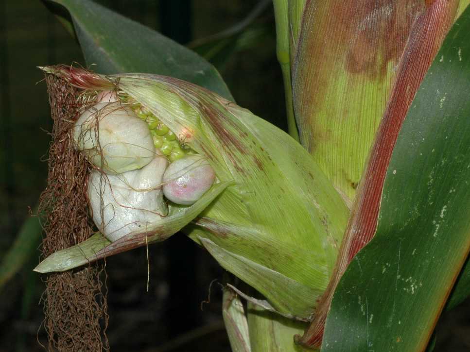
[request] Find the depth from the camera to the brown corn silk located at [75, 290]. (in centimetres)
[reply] 48.7 centimetres, roughly.
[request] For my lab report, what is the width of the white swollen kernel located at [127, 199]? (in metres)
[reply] About 0.034 metres.
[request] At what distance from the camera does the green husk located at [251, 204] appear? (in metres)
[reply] 0.451 metres.
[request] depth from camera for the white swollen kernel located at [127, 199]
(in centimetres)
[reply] Approximately 44.0 centimetres.
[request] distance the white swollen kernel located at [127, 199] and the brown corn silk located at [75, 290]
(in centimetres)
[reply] That's roughly 7.1 centimetres.
